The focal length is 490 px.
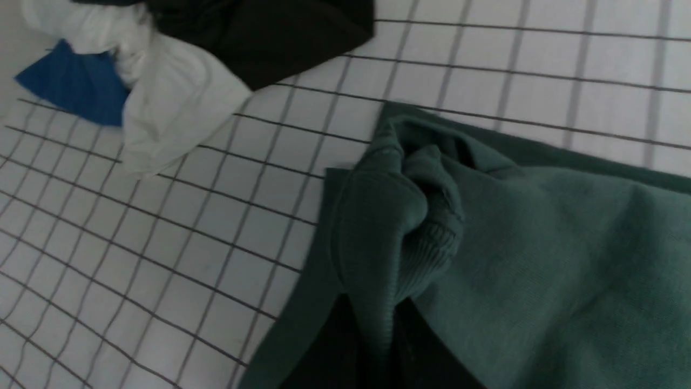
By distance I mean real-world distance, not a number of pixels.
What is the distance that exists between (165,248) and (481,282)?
30.0 centimetres

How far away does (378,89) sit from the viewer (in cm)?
41.6

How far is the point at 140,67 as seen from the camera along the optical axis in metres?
0.49

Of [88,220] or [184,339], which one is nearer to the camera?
[184,339]

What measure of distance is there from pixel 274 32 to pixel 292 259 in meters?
0.21

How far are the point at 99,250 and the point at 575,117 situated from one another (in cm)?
45.0

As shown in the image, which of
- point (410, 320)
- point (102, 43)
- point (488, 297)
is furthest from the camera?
point (102, 43)

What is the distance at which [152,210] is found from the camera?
482 mm

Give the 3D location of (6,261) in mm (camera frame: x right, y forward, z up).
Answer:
(-394, 553, -66)

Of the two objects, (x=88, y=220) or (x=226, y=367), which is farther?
(x=88, y=220)

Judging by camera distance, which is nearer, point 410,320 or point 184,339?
point 410,320

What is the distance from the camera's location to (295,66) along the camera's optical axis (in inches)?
17.95

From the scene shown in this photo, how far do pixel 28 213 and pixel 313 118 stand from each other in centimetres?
37.3

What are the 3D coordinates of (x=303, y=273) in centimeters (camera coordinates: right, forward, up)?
(-4.1, 38.0, -5.4)

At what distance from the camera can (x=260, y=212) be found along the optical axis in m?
0.42

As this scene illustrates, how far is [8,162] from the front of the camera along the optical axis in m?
0.62

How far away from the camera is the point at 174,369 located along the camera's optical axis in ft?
1.31

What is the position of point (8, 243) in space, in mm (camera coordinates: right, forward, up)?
(-398, 562, -46)

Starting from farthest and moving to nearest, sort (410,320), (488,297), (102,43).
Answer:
(102,43) > (488,297) > (410,320)

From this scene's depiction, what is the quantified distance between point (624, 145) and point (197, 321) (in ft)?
1.14

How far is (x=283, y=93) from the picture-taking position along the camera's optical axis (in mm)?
461

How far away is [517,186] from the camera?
1.006 feet

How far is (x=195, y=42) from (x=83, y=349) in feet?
0.99
